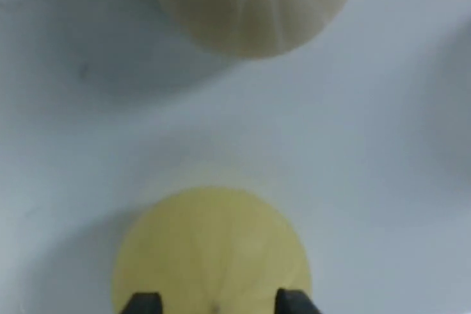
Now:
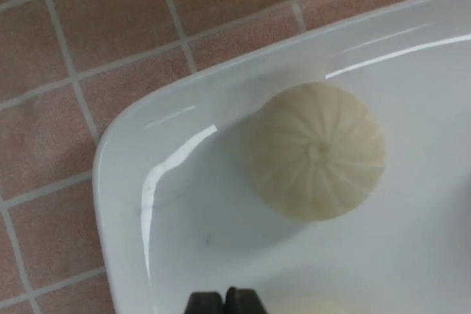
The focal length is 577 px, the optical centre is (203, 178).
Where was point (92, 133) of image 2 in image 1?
out of view
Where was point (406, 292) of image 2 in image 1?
[343, 171]
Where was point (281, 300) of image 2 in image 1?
[181, 167]
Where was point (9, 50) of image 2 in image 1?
out of view
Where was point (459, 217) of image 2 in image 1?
[429, 79]
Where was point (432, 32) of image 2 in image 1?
out of view
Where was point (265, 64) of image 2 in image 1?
out of view
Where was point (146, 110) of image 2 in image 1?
out of view
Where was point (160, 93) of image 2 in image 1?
out of view
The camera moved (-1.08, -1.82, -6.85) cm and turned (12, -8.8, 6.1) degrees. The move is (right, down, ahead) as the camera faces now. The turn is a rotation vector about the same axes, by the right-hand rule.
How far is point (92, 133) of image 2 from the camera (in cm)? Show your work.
Match in image 1: out of view, so can't triangulate
Depth ≈ 25.0 cm
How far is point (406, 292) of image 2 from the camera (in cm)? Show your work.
Match in image 1: (343, 171)
Lens distortion: small
Without the rotation = (343, 171) rotated by (-12, 8.8, -6.1) degrees = (450, 275)
Disparity in x = 450 - 406 = 44 px
Pixels from centre = 450 - 203 = 247 px
Depth = (focal length * move right - pixels from centre * move ahead) / disparity = (577 * (-1.08) - 247 * (-6.85)) / 44 = (-623.16 - (-1691.95)) / 44 = 1068.79 / 44 = 24.3 cm
